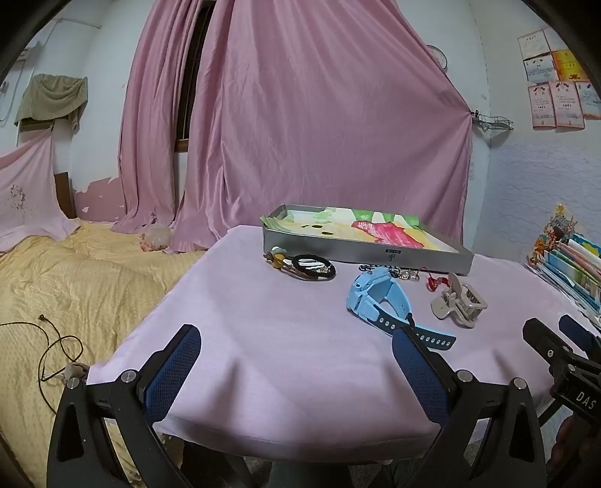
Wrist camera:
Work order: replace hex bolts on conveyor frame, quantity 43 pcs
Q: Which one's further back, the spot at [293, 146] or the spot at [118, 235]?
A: the spot at [118, 235]
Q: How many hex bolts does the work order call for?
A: 43 pcs
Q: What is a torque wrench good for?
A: It tightens a bolt or nut to a specific, set amount of torque.
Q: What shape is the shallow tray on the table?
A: Rectangular.
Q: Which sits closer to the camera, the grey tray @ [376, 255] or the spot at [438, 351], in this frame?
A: the spot at [438, 351]
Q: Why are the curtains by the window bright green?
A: They aren't green; they're pink.
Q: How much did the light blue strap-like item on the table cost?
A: Can't tell from the photo.
